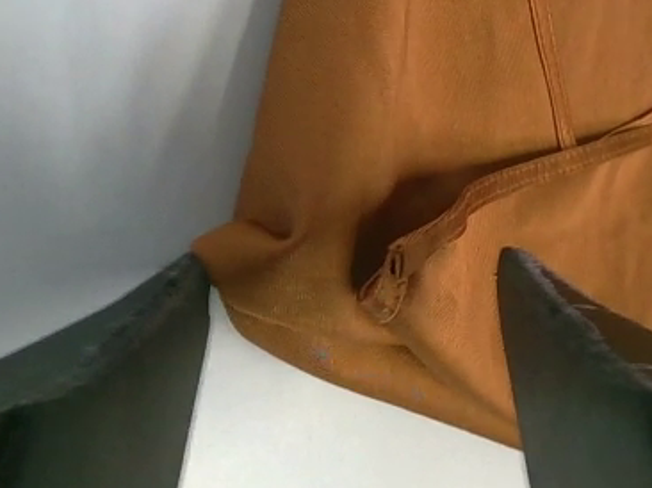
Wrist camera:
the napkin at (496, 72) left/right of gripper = right
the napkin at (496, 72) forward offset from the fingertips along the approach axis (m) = 0.075
